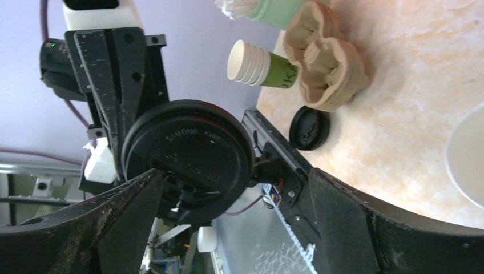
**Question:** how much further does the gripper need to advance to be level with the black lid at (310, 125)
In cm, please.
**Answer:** 25.9 centimeters

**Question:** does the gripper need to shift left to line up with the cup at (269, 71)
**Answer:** No

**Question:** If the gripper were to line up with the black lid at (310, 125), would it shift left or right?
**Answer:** Right

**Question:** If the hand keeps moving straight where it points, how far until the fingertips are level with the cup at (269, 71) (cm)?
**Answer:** 38.5 centimeters

